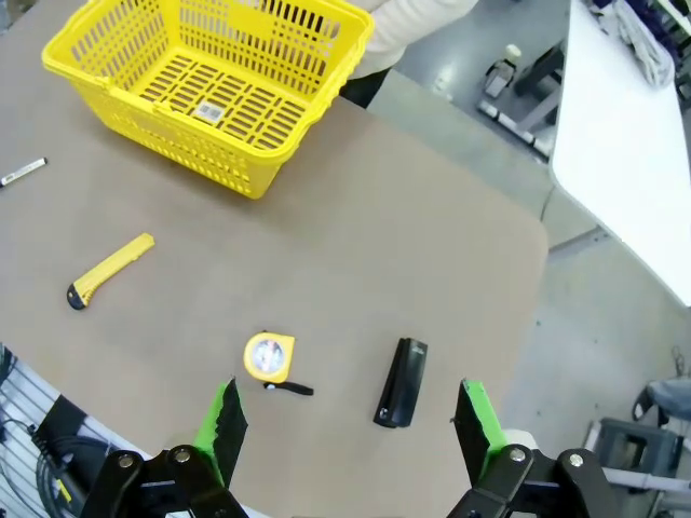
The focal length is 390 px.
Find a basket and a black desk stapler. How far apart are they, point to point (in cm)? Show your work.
Basket: at (217, 83), depth ≈ 54.5 cm
Black desk stapler: at (400, 396), depth ≈ 46.2 cm
Offset across the image ≈ 52.1 cm
Depth offset = 54.5 - 46.2 = 8.3 cm
Total distance = √(offset across the image² + depth offset²) = √(52.1² + 8.3²) = 52.8 cm
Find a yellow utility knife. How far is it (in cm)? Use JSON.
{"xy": [80, 291], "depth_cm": 42.3}
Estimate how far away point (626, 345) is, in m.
1.790
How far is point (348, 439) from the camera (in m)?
0.475
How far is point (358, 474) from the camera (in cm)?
46.7
